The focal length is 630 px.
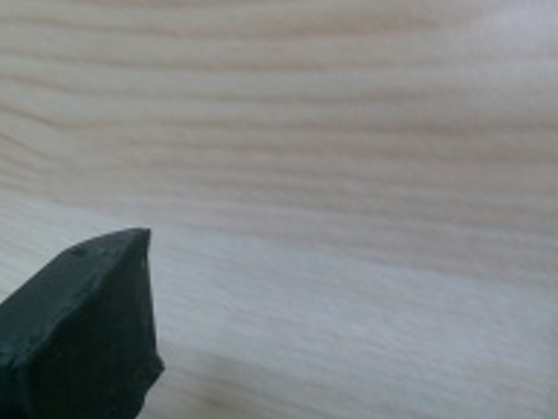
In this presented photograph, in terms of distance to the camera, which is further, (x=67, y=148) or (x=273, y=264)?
(x=67, y=148)

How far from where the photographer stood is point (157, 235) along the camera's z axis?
131 millimetres

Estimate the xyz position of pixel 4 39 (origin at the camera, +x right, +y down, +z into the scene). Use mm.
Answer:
(-68, -43, 167)

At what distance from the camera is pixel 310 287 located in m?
0.12

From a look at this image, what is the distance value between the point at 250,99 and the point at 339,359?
0.06m

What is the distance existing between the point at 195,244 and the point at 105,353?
5.0 cm

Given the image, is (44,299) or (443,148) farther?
(443,148)

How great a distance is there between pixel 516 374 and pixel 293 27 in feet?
0.31

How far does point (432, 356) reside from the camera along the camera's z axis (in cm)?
10.9

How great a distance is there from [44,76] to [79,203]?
0.04 meters

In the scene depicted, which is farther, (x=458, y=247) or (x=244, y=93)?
(x=244, y=93)

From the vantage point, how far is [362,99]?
0.458ft

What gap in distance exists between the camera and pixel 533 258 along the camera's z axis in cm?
11.5

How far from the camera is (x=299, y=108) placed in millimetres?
141

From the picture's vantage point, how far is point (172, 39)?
158 mm

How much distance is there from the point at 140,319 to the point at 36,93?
87mm

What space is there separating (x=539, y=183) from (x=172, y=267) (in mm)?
75

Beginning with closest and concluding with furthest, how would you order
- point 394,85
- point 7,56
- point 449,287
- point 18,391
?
point 18,391 → point 449,287 → point 394,85 → point 7,56

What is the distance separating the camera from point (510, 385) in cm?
10.4

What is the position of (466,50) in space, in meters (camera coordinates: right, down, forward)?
(0.044, -0.037, 0.142)

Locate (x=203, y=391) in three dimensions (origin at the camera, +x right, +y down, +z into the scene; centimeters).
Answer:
(-1.3, 3.2, 11.3)

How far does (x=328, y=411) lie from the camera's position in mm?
107

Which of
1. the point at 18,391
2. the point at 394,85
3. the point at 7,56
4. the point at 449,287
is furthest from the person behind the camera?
the point at 7,56
